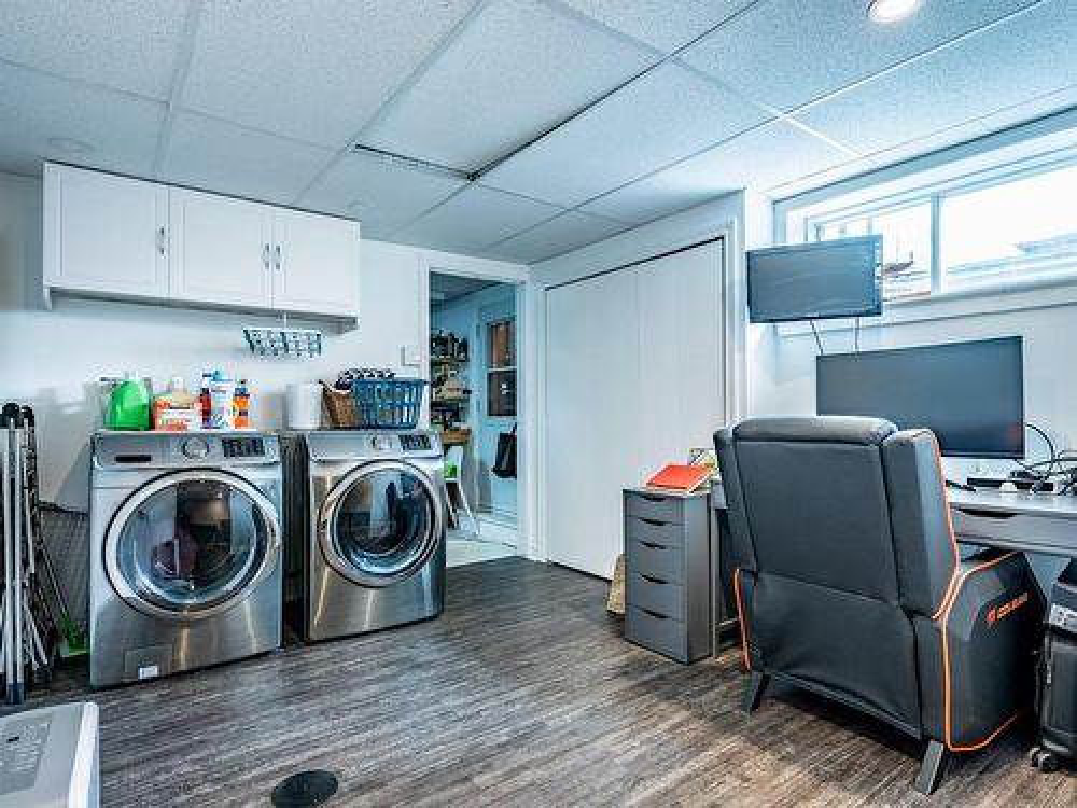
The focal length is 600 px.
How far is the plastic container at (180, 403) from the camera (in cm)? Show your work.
Edges: (177, 376), (177, 431)
Real size ≈ 25.3 cm
Size in pixels = 431 − 376 = 55 px
Depth = focal length × real size / size in pixels = 600 × 25.3 / 55 = 276.0 cm
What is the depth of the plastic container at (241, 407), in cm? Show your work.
Edges: (241, 379), (241, 428)
Real size ≈ 25.2 cm
Size in pixels = 428 − 379 = 49 px
Depth = focal length × real size / size in pixels = 600 × 25.2 / 49 = 308.6 cm
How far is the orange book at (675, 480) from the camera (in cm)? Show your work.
Edges: (649, 478), (706, 480)
Real size ≈ 26.3 cm
Size in pixels = √((706 − 649)² + (480 − 478)²) = 57 px
Depth = focal length × real size / size in pixels = 600 × 26.3 / 57 = 276.8 cm
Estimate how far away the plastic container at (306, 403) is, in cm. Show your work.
Edges: (303, 382), (303, 430)
Real size ≈ 26.4 cm
Size in pixels = 430 − 382 = 48 px
Depth = focal length × real size / size in pixels = 600 × 26.4 / 48 = 330.0 cm
